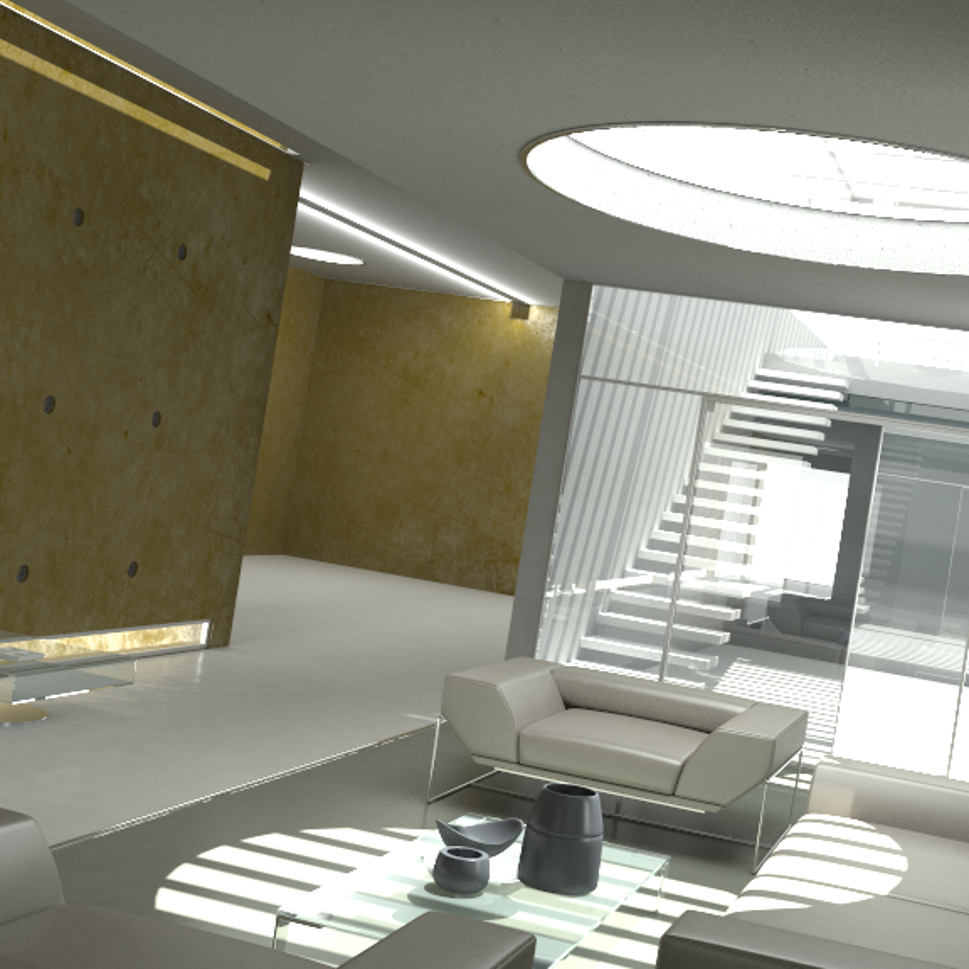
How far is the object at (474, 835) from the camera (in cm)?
503.2
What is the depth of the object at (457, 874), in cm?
463.6
